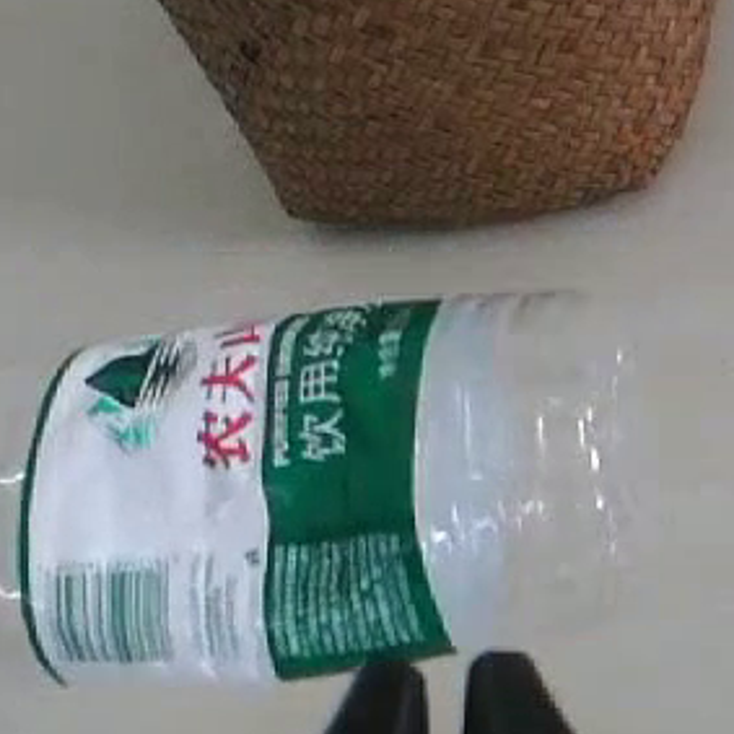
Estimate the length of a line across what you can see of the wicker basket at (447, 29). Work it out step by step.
Real size ≈ 18.6 cm
Edge pixels: (180, 29), (709, 29)
Size in pixels = 709 − 180 = 529 px
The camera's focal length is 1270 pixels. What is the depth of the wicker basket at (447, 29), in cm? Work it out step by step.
Distance from the camera = focal length × real size ÷ size in pixels = 1270 × 18.6 ÷ 529 = 44.7 cm
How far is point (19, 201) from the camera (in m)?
0.634
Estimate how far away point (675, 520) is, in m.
0.390
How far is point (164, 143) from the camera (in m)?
0.617
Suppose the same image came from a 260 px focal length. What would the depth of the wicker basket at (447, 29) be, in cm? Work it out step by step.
Distance from the camera = focal length × real size ÷ size in pixels = 260 × 18.6 ÷ 529 = 9.1 cm
